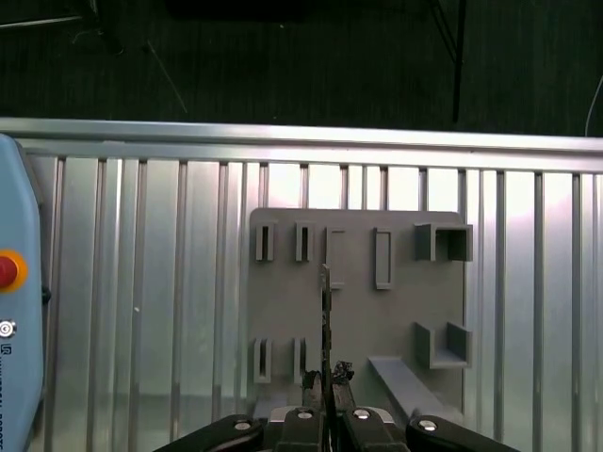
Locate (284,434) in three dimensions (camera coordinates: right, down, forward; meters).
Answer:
(-0.004, 0.054, 0.098)

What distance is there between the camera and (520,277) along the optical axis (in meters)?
0.370

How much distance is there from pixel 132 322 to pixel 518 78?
135.6 centimetres

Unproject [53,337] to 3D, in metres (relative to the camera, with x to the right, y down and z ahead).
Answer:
(-0.236, 0.102, 0.353)

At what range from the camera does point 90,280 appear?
0.356 meters

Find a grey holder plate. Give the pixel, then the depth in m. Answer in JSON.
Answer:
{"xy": [396, 312], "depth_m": 0.359}

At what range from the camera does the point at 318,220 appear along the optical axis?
14.09 inches

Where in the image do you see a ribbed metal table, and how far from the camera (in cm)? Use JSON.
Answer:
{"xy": [142, 283], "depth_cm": 35.8}

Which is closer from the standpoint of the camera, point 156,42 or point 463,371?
point 463,371

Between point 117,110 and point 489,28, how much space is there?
1.233m

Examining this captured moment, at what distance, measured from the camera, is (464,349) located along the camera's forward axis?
326 mm

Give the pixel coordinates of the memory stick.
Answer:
(325, 312)

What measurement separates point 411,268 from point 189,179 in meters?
0.231

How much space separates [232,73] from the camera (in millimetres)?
1182

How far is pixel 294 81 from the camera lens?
1184 millimetres

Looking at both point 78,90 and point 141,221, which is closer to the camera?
point 141,221

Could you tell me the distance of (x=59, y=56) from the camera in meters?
1.169

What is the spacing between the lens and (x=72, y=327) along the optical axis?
354 mm

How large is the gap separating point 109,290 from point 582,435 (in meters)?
0.484
